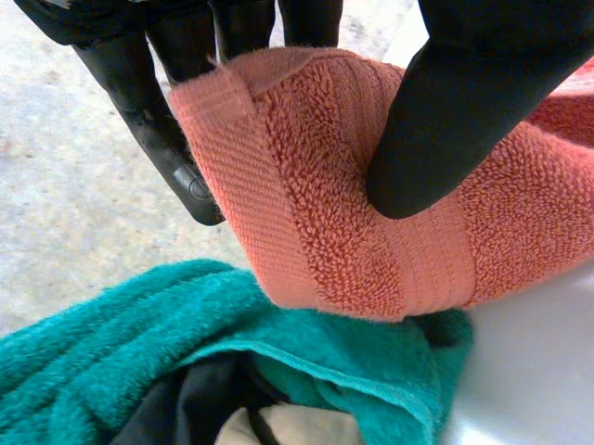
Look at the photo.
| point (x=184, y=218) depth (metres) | 0.594 |
